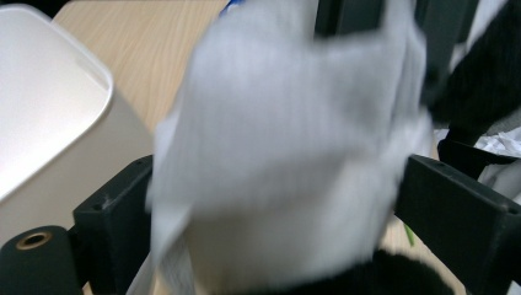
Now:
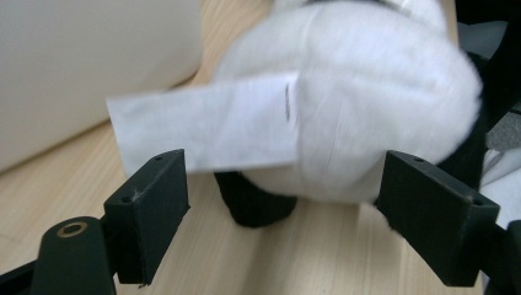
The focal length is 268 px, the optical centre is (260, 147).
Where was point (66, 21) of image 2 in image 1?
hidden
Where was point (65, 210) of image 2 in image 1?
out of view
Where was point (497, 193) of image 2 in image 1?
hidden
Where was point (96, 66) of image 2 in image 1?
hidden
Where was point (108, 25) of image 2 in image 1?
hidden
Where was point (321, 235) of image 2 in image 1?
out of view
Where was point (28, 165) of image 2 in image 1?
out of view
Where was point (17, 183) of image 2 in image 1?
out of view
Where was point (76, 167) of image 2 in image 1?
out of view
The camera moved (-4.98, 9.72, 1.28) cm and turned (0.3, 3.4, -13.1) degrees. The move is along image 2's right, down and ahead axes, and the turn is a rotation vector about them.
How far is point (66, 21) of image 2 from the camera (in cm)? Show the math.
In image 1: hidden, so can't triangulate
Depth ≈ 15.0 cm
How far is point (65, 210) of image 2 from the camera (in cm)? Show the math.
In image 1: out of view, so can't triangulate
Depth ≈ 19.4 cm
